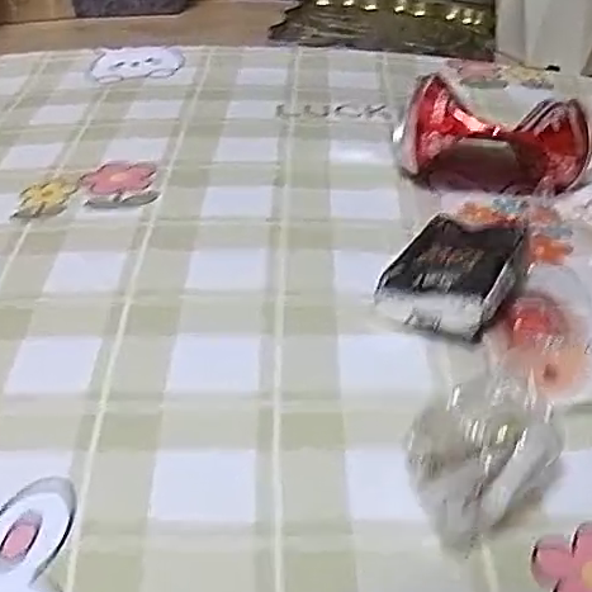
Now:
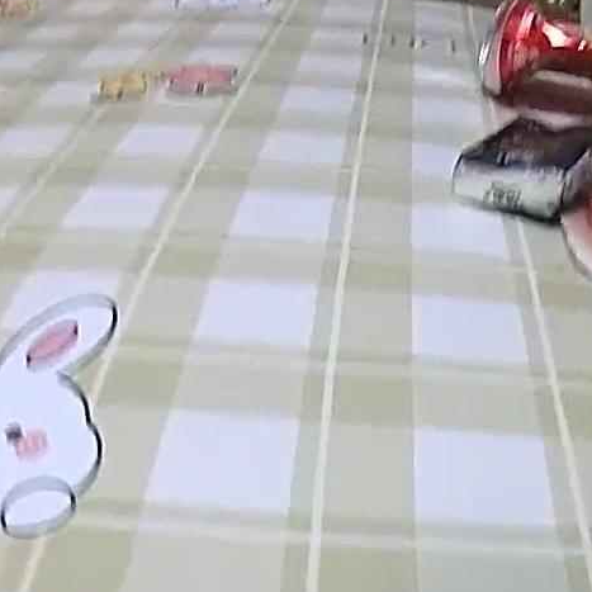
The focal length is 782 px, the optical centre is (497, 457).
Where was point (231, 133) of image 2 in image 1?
[155, 256]
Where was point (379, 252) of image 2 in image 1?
[310, 400]
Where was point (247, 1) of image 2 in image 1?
[160, 68]
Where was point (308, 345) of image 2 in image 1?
[255, 520]
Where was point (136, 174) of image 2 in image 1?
[68, 318]
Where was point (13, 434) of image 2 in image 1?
out of view
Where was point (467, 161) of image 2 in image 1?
[387, 286]
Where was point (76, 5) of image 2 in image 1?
out of view
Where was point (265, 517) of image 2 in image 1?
out of view
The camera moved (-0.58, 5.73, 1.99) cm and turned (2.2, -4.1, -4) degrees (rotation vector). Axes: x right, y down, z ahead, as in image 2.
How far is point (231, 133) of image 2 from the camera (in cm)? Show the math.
Match in image 1: (155, 256)
Lens distortion: too large to triangulate
Depth by eye ≈ 31.5 cm
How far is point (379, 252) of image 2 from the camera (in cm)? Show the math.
Match in image 1: (310, 400)
Lens distortion: too large to triangulate
Depth by eye ≈ 26.5 cm
